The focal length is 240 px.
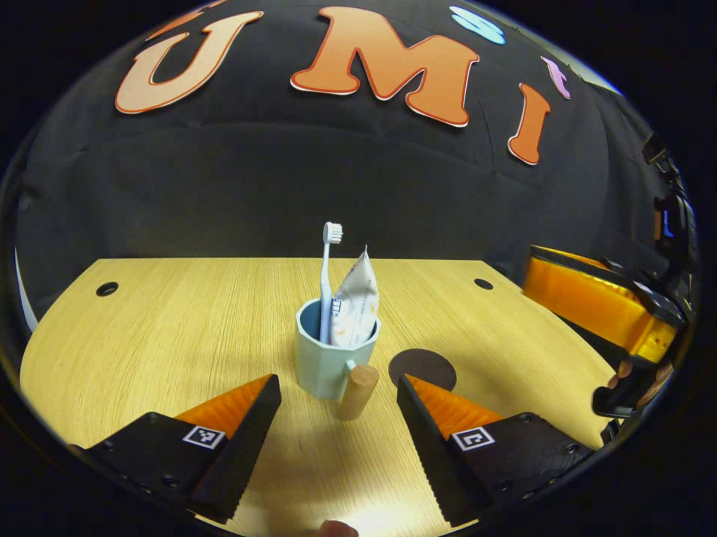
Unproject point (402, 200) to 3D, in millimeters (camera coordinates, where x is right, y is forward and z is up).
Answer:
(103, 519, 177)

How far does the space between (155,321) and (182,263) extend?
207mm

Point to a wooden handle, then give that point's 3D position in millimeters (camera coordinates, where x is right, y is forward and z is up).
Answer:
[358,390], at (1, 158, -104)

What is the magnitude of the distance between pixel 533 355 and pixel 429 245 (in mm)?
414

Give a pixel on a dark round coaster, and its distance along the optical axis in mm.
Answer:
(422, 367), 296 mm

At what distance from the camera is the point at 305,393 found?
0.23 m

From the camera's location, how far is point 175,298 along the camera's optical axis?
31.8cm

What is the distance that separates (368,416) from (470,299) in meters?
0.39

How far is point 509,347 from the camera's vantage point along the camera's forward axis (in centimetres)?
35.8

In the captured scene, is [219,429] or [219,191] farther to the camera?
[219,191]

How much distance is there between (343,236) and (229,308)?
12.03 inches

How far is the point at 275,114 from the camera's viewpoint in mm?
325

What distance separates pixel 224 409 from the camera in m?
0.09

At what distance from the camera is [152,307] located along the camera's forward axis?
0.911 ft

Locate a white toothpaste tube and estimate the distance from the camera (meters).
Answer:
[356, 302], 0.207 meters

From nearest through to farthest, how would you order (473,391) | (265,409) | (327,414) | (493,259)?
(265,409)
(327,414)
(473,391)
(493,259)

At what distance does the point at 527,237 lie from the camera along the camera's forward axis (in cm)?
74.9

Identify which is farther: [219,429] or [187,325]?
[187,325]

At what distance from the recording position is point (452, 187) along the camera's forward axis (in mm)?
535

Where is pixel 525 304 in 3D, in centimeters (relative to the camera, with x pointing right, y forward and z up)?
(45.9, 53.1, -10.6)

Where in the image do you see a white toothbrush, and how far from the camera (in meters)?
(326, 300), 0.218 meters

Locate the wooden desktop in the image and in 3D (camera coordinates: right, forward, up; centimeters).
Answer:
[162,335], at (-27.3, 23.8, -10.6)

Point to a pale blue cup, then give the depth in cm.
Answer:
[323,362], 19.2 cm
